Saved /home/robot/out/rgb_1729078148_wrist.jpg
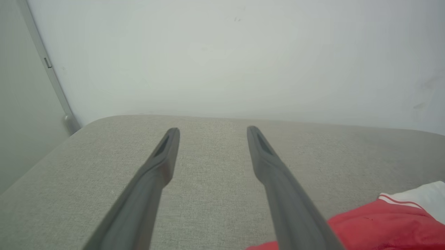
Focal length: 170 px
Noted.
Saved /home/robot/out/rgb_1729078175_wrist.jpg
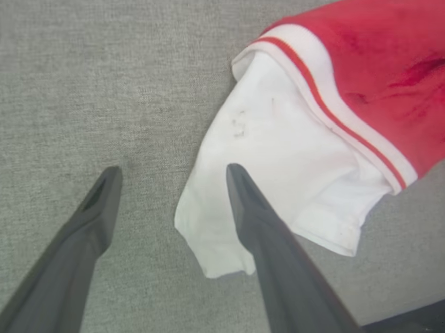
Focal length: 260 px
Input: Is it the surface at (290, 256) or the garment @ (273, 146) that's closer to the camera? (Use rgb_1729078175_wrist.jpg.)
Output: The surface at (290, 256).
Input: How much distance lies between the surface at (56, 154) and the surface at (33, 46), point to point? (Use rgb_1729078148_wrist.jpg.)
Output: Around 452 millimetres.
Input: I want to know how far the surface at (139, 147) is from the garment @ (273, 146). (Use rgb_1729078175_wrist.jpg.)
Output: Around 69 millimetres.
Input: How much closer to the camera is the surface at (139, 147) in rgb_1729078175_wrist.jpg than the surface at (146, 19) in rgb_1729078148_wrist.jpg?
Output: 378 millimetres.
